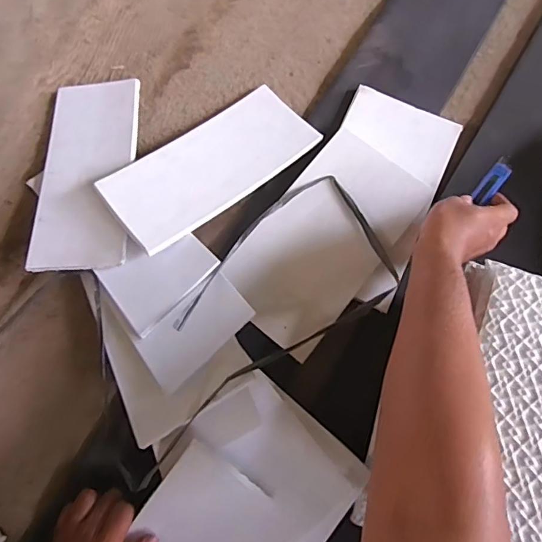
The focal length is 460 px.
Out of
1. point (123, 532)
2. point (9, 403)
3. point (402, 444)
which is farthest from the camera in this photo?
point (9, 403)

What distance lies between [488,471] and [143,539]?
375 millimetres

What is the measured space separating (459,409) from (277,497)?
275 millimetres

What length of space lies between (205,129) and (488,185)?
0.379m

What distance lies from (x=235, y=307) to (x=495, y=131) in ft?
1.475

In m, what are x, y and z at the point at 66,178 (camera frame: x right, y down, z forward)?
(-0.270, -0.127, 0.597)

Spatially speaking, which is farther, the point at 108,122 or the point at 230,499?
the point at 108,122

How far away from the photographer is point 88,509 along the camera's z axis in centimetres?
54.6

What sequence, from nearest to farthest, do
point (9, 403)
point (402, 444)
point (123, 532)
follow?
point (402, 444), point (123, 532), point (9, 403)

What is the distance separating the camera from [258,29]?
26.75 inches

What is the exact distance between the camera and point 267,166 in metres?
0.613

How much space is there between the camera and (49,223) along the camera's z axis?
58.1 centimetres

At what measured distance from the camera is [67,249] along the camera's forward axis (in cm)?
56.8

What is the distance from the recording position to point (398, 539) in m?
0.320

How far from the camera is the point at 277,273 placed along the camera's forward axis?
1.926 feet

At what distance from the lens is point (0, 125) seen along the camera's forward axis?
2.126ft

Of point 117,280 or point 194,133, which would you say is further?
point 194,133

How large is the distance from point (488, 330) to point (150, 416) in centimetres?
35.9

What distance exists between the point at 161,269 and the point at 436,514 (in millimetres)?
373

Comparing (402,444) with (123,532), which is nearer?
(402,444)

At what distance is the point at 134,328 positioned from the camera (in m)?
0.542

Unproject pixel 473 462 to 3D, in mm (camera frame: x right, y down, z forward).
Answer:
(134, 121, 332)

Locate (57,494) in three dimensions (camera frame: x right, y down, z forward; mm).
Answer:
(-249, 250, 582)
